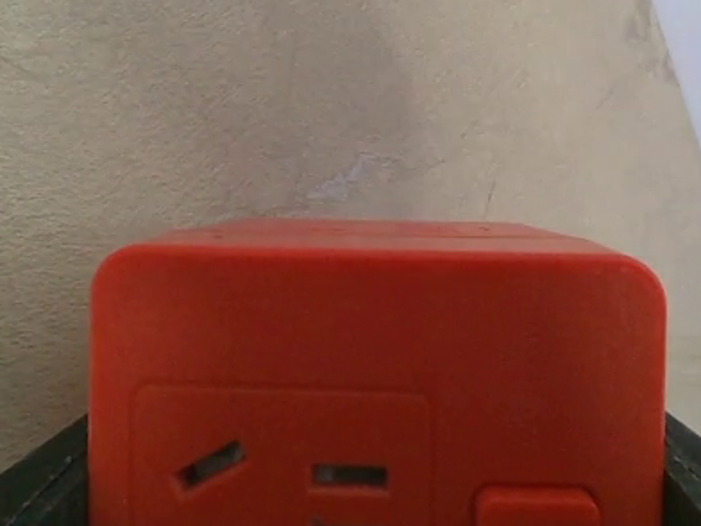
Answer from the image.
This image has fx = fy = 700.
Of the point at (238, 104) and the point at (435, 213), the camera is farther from the point at (435, 213).
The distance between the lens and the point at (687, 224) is 34.9 centimeters.
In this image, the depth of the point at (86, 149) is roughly 11.8 centimeters.
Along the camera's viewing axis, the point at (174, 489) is 7.0 centimeters out.
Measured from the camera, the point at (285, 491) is 7.2 centimeters away.
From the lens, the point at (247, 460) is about 6.9 centimeters away.
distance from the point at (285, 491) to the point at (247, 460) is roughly 0.5 centimeters
